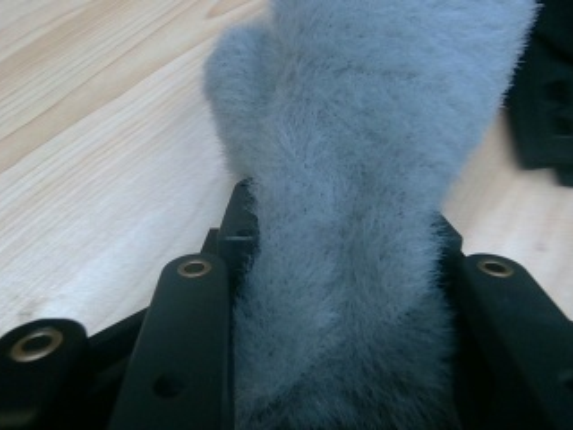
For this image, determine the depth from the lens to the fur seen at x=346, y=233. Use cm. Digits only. 8.6
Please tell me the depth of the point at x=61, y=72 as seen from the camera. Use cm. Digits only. 17.7
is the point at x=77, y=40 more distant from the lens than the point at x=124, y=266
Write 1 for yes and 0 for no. 1
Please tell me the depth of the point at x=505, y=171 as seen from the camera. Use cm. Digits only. 17.4
